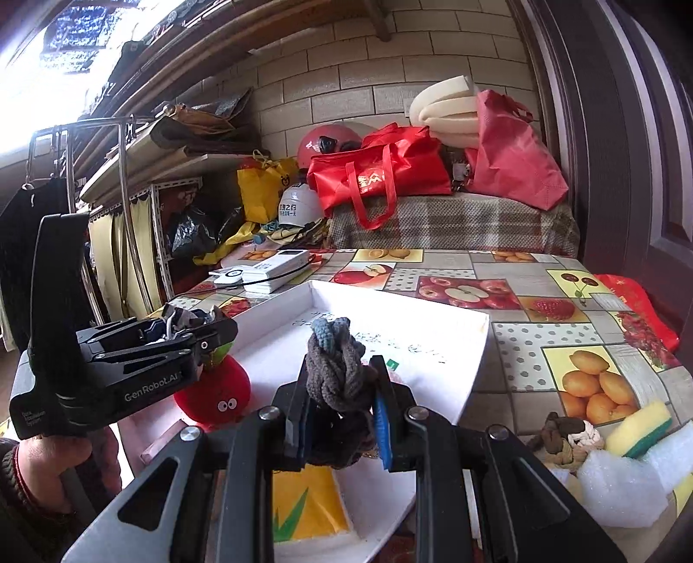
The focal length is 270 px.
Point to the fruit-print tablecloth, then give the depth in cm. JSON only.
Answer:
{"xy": [563, 312], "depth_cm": 28.5}

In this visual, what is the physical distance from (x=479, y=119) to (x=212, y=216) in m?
1.050

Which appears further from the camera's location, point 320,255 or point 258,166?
point 258,166

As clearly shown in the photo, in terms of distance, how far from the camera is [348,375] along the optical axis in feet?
0.301

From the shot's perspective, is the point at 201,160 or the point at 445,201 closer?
the point at 445,201

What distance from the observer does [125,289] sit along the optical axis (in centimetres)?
114.8

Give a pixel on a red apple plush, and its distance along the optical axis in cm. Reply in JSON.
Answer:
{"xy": [217, 399], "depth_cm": 17.8}

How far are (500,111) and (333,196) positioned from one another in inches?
21.79

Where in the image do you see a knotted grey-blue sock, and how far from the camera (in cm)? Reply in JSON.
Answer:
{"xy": [336, 368], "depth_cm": 9.3}

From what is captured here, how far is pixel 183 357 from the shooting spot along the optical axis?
0.394ft

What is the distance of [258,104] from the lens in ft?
3.317

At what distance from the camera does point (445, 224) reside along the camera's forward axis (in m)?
0.671

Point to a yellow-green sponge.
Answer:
(637, 429)

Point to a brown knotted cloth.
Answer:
[561,435]

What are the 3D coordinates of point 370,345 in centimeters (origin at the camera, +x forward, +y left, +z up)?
(28.7, -3.0, -5.7)

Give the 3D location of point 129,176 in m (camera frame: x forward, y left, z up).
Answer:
(0.766, 0.897, 0.491)

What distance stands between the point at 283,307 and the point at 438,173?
579 millimetres

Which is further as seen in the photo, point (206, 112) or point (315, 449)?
point (206, 112)

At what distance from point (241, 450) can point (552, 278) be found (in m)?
0.532

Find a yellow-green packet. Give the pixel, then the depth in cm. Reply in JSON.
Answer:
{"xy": [303, 507], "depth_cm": 10.4}

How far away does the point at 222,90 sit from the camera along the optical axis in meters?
1.021

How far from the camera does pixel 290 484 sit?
11.7cm

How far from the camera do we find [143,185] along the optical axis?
847 mm
